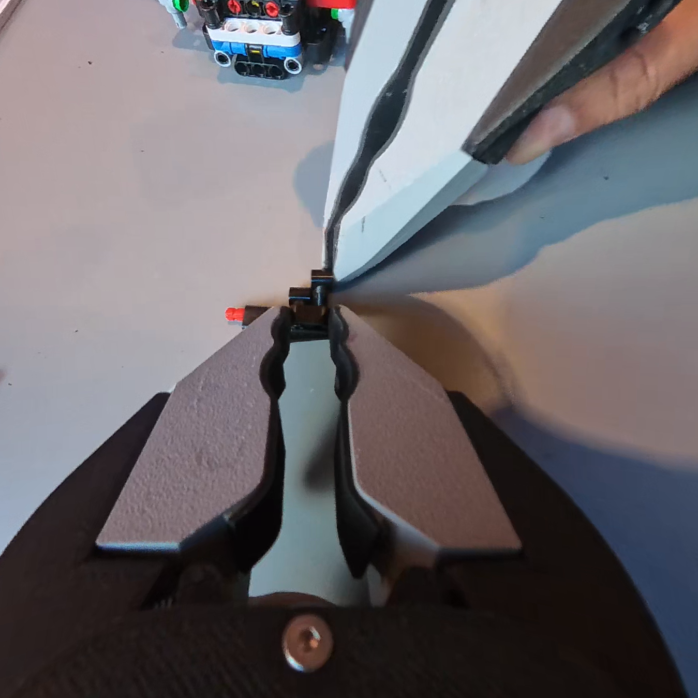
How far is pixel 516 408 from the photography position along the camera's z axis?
0.482ft

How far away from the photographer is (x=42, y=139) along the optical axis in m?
0.180

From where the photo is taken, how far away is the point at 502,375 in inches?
5.90

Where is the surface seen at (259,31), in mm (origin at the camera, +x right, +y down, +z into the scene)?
(-37, -127, 165)

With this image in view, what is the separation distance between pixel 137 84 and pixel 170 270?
98 mm

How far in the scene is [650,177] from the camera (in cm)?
16.8

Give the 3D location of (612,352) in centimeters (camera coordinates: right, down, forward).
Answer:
(8.9, 0.1, 15.1)

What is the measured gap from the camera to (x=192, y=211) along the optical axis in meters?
0.169

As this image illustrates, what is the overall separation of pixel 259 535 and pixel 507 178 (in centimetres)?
13.3

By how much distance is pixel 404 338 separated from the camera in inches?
6.06

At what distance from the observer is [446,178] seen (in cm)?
11.2

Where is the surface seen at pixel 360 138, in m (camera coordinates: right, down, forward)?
(0.003, -0.065, 0.129)

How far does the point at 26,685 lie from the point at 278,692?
0.092 feet

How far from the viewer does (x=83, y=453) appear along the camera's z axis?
0.145 metres

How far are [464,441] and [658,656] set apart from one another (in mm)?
39

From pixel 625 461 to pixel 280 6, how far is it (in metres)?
0.202

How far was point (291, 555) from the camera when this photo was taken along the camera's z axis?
0.446ft
